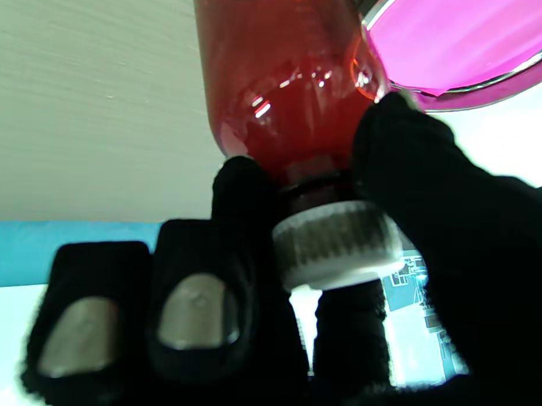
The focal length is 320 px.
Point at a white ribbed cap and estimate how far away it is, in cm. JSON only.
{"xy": [334, 246], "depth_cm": 8.4}
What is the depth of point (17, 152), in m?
0.246
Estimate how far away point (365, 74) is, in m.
0.099
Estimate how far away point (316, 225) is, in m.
0.087
